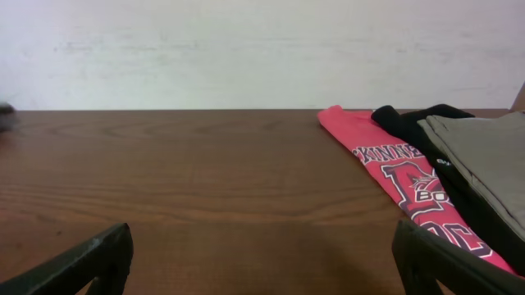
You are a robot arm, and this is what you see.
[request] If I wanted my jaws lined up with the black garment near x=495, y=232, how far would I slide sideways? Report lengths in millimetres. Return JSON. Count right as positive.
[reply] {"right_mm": 254}
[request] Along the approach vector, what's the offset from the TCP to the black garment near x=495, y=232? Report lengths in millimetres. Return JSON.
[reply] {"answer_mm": 152}
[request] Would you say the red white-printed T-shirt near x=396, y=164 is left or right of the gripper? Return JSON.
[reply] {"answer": "right"}
